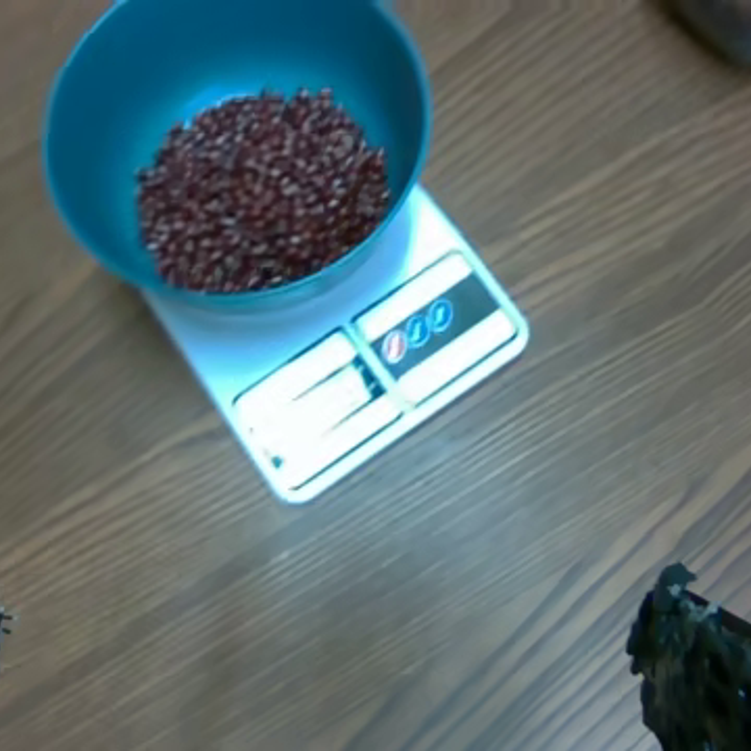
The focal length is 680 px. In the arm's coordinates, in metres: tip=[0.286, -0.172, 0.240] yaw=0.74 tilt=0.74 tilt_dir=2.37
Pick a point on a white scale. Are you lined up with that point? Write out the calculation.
White scale: pixel (328, 374)
Where the gripper would land if lowered straight down: (350, 589)
Gap right in the image ≈ -0.010 m
Gap up in the image ≈ 0.104 m
Image right, in the arm's axes = (cos(yaw), sin(yaw)) = (cos(0.74), sin(0.74)) = (0.738, 0.674)
Image up, in the arm's axes = (-sin(yaw), cos(yaw)) = (-0.674, 0.738)
Move = gap right × image right + gap up × image up = -0.010 × (0.738, 0.674) + 0.104 × (-0.674, 0.738) = (-0.077, 0.070) m
Goal = tip + move = (0.286, -0.172) + (-0.077, 0.070) = (0.209, -0.102) m
Length of the move = √((-0.077)² + 0.070²) = 0.104 m
Lined up (within 0.02 m)? 0.104 ≥ 0.02, so no
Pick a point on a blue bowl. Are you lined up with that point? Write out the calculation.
Blue bowl: pixel (176, 55)
Where the gripper would land if lowered straight down: (350, 589)
Gap right in the image ≈ -0.085 m
Gap up in the image ≈ 0.258 m
Image right, in the arm's axes = (cos(yaw), sin(yaw)) = (cos(0.74), sin(0.74)) = (0.738, 0.674)
Image up, in the arm's axes = (-sin(yaw), cos(yaw)) = (-0.674, 0.738)
Move = gap right × image right + gap up × image up = -0.085 × (0.738, 0.674) + 0.258 × (-0.674, 0.738) = (-0.237, 0.133) m
Goal = tip + move = (0.286, -0.172) + (-0.237, 0.133) = (0.049, -0.039) m
Length of the move = √((-0.237)² + 0.133²) = 0.272 m
Lined up (within 0.02 m)? 0.272 ≥ 0.02, so no
